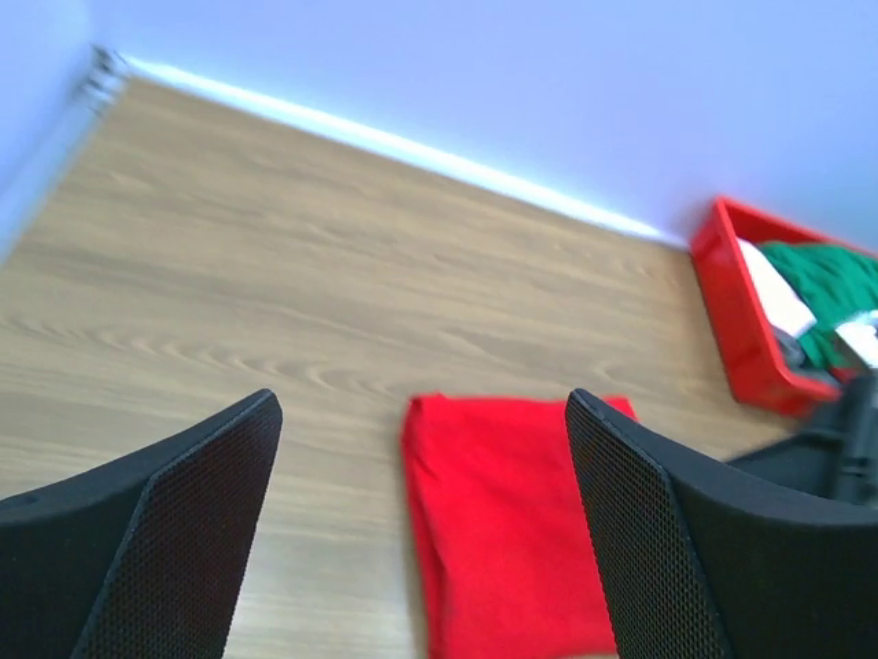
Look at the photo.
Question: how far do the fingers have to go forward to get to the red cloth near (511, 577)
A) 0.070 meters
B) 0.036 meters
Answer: B

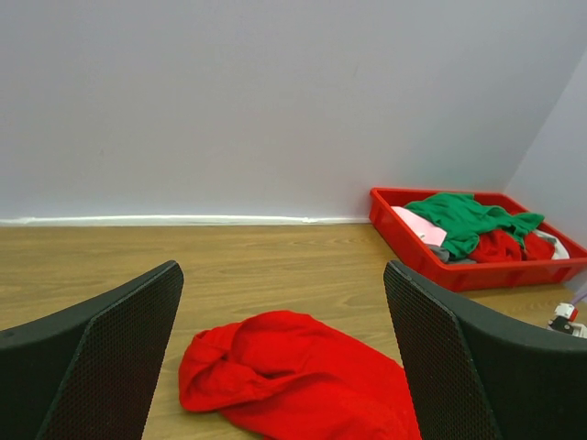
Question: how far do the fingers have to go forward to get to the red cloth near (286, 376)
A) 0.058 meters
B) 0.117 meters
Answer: A

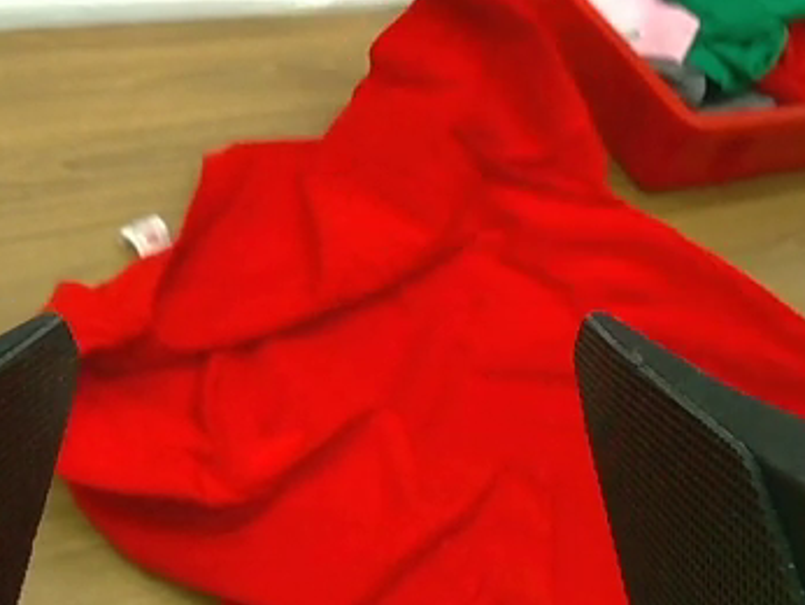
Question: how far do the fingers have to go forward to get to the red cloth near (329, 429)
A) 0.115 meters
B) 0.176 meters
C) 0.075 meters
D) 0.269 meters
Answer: A

